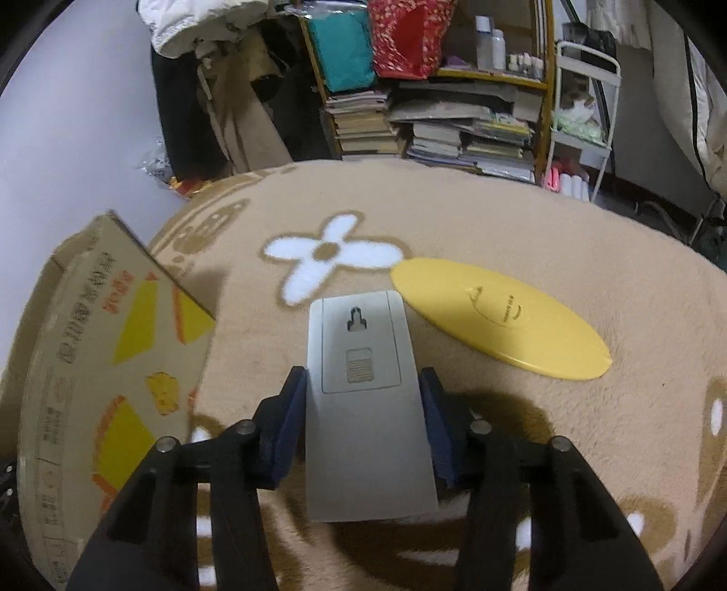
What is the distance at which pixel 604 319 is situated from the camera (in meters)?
0.130

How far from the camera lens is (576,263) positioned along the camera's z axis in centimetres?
15.8

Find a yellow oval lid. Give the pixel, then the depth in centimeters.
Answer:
[499,314], 14.0 centimeters

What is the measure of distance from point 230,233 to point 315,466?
0.228m

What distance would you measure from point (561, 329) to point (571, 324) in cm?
1.0

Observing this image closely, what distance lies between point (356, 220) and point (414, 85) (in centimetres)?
73.1

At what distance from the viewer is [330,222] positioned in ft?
0.735

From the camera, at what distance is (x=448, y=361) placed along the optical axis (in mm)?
138

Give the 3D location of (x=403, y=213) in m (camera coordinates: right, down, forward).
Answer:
(0.032, -0.070, 0.215)

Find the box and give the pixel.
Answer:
(91, 364)

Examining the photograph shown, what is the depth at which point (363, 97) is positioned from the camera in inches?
26.16

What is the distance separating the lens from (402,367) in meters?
0.118

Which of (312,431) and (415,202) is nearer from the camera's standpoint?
(312,431)

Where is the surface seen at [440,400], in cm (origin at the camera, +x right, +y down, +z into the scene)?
(2.7, 3.5, 9.3)

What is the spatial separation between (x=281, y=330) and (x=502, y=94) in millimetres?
873

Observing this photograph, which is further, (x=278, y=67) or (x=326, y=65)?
(x=278, y=67)

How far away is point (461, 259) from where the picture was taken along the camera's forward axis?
6.95 inches

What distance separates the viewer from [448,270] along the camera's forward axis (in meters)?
0.168

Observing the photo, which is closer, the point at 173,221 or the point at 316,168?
the point at 316,168

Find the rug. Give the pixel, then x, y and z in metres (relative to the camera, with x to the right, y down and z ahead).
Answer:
[454, 218], at (0.070, -0.064, 0.203)
